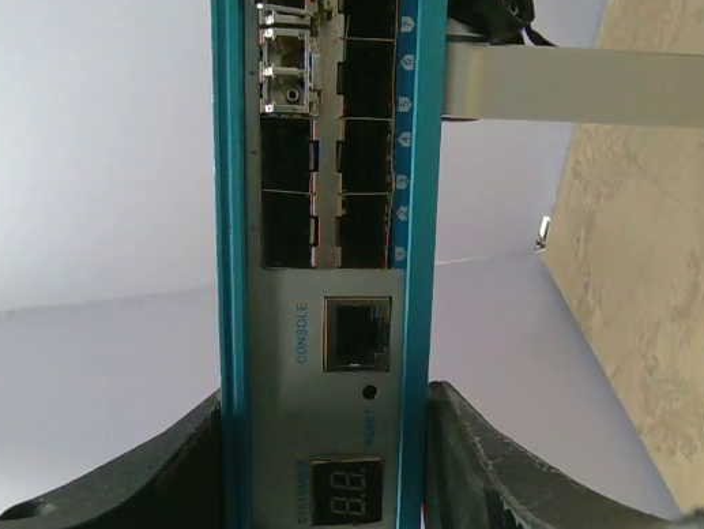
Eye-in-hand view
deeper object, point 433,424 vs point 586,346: point 586,346
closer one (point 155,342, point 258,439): point 258,439
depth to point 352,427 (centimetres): 11.9
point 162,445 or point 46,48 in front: point 162,445
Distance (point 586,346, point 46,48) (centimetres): 64.5
